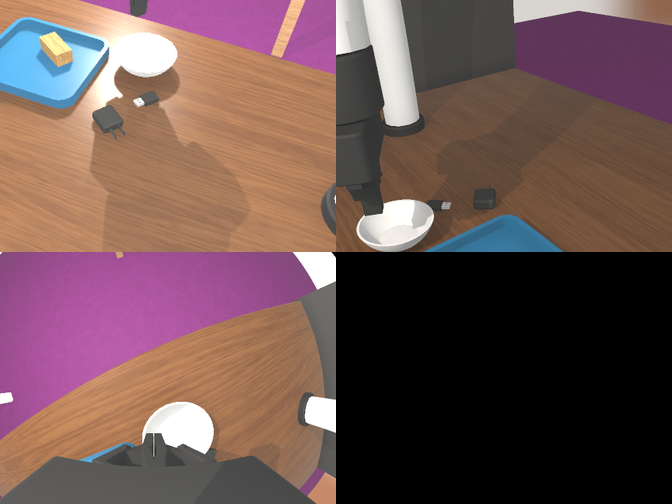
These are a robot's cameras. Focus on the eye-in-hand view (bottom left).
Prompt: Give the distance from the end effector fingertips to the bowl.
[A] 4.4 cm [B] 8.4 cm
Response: [B] 8.4 cm

